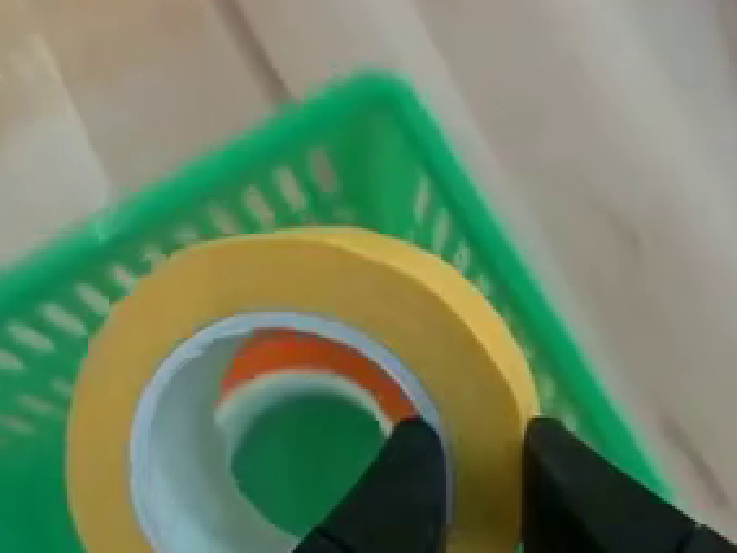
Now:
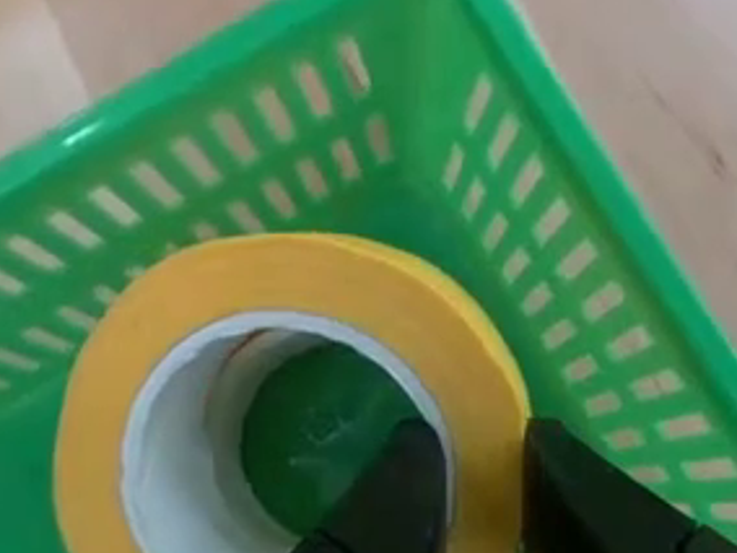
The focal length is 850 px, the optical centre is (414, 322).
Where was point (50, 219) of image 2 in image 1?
[75, 288]
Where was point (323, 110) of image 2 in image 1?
[298, 203]
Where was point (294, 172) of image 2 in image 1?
hidden
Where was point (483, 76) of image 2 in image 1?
[423, 180]
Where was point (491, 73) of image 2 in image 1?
[427, 179]
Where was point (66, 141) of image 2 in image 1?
[90, 230]
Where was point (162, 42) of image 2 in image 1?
[170, 140]
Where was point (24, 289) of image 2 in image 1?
[52, 347]
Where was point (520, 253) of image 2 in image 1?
hidden
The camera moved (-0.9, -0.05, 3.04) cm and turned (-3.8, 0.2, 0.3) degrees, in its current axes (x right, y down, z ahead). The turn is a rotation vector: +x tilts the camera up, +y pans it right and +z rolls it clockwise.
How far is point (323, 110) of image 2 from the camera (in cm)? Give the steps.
Same point in image 1: (298, 203)
Lens distortion: small
With the camera's turn undone = (298, 203) rotated by (3.8, -0.2, -0.3) degrees = (293, 145)
Parallax in y = 145 - 110 = 35 px
Pixels from centre = 145 - 322 = -177 px
Depth = (focal length * move down - pixels from centre * move ahead) / parallax = (850 * (-0.05) - (-177) * 3.04) / 35 = (-42.5 - (-538.08)) / 35 = 495.58 / 35 = 14.2 cm
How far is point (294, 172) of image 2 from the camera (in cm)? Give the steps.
Same point in image 1: hidden, so can't triangulate
Depth by eye: about 14.5 cm
